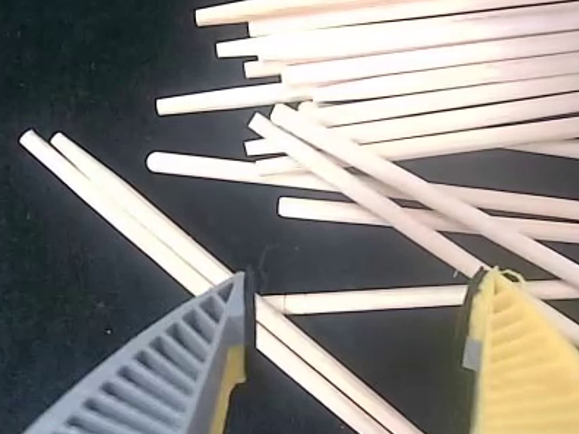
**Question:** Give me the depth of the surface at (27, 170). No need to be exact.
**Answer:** It's about 196mm away.

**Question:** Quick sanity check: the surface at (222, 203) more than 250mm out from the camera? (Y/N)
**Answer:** N

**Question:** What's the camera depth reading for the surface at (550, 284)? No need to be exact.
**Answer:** Roughly 189mm from the viewpoint.

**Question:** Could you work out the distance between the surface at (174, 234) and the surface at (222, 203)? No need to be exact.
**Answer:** About 16mm, straight-line.

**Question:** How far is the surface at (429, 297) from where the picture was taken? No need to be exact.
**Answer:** Maybe 192mm.

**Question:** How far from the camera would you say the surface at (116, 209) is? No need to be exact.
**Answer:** Close to 195mm.

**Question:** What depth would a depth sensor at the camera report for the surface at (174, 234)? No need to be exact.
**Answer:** The camera is 194mm from the surface at (174, 234).

